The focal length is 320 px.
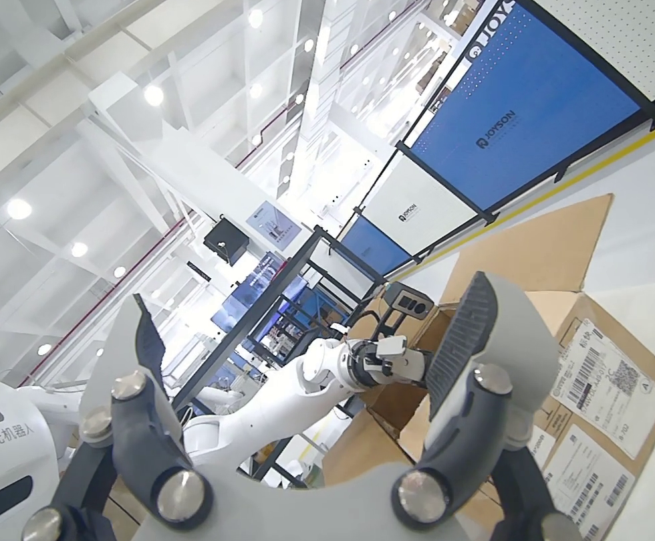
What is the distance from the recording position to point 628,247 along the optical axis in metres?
1.381

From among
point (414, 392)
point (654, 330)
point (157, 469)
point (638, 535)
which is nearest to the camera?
point (157, 469)

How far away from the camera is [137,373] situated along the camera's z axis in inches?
3.21

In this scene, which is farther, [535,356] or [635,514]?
[635,514]

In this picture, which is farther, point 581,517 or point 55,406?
point 55,406

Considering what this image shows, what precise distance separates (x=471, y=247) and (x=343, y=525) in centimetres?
60.4

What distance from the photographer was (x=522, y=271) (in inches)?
16.39

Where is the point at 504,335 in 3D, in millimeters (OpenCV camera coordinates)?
(44, 16, 81)

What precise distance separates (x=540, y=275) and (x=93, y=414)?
0.432 m

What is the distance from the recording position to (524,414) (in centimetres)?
7.8

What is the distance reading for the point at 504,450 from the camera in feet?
0.258

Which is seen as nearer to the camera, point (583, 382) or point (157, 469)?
point (157, 469)

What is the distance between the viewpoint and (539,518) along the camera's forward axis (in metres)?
0.067

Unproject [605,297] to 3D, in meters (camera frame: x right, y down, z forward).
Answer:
(0.430, 0.044, 0.493)

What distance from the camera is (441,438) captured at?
0.073 m

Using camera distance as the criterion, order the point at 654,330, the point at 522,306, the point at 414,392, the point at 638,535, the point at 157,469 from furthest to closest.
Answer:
the point at 414,392 → the point at 654,330 → the point at 638,535 → the point at 522,306 → the point at 157,469

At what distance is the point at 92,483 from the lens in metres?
0.069

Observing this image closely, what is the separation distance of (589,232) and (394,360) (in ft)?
0.841

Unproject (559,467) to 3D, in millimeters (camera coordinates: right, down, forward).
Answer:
(203, 173, 283)

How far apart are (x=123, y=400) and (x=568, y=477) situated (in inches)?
14.30

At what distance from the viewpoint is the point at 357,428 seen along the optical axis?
535 mm

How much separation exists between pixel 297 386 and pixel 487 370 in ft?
1.685

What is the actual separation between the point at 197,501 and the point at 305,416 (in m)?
0.552
